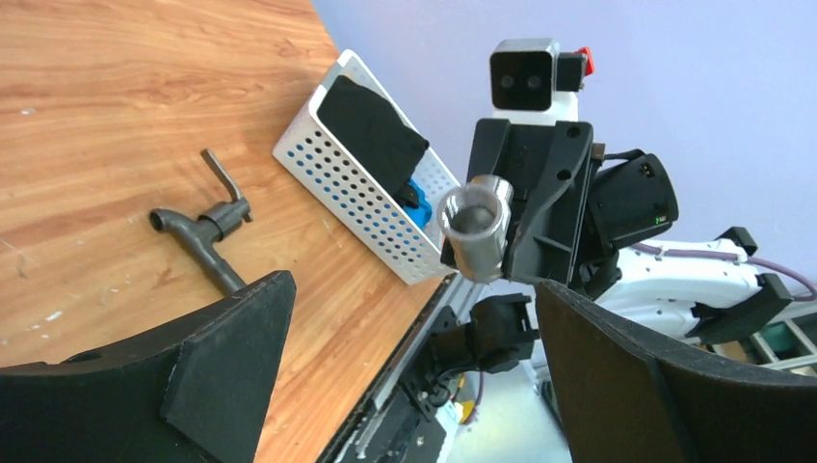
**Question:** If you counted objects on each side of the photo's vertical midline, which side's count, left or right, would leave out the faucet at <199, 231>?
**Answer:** right

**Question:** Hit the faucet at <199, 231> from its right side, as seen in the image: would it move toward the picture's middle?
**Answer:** no

